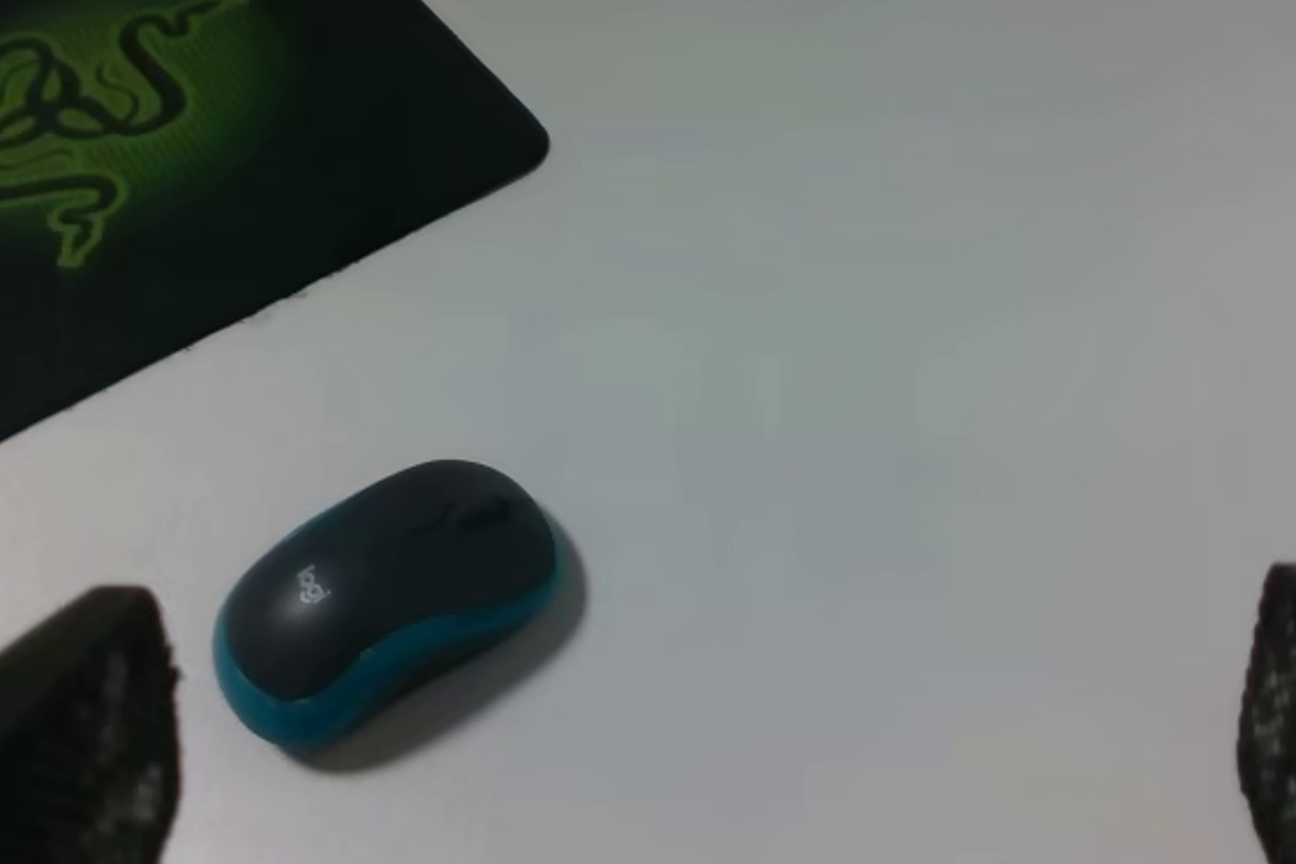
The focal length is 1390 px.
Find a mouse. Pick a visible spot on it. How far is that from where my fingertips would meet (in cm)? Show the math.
Where the fingertips would meet: at (706, 685), depth ≈ 12.0 cm
Mouse: at (384, 604), depth ≈ 36.9 cm
Forward = object depth − fingertip depth = 36.9 − 12.0 = 24.9 cm
Right of the fingertips ≈ -7.5 cm
Down from the fingertips ≈ 4.2 cm
Straight-line distance = √(forward² + right² + down²) = √(24.9² + (-7.5)² + 4.2²) = 26.3 cm
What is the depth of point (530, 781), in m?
0.374
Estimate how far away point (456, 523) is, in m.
0.388
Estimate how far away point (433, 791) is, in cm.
37.4
